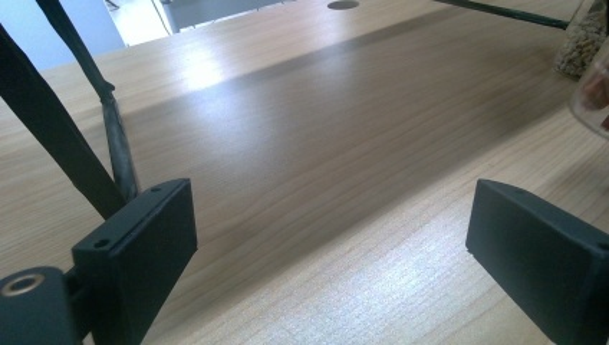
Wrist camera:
- Could you estimate how far the spot at pixel (412,107) is from the camera?
- 9.8 inches, roughly.
- Find the difference in distance from the camera, the spot at pixel (221,98) versus the spot at pixel (507,247).
- 8.7 inches.
- How far are the spot at pixel (470,308) and the spot at pixel (410,305) from each other?
- That's roughly 1.0 inches.
- How far apart, point to point, are the spot at pixel (412,107) and the spot at pixel (221,98)?
- It's about 6.7 inches.
- Work out how far the spot at pixel (517,144) is from the camera's viewpoint.
- Somewhere near 8.0 inches.
